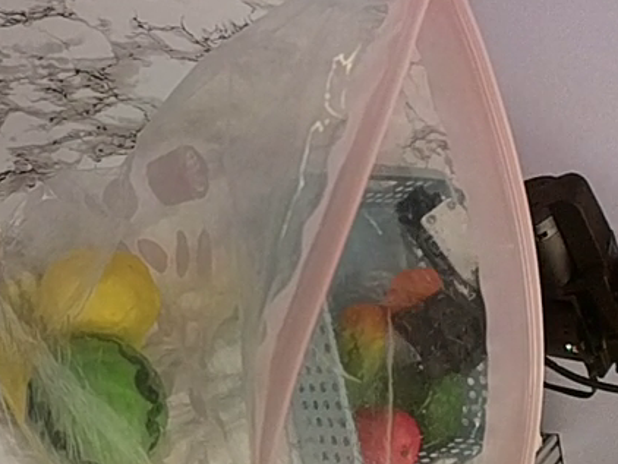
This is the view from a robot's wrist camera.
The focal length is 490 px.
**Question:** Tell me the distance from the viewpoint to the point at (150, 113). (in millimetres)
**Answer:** 414mm

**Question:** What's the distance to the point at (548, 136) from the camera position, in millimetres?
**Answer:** 647mm

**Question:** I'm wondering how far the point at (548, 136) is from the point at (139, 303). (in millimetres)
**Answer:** 608mm

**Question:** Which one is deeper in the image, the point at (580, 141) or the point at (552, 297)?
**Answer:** the point at (580, 141)

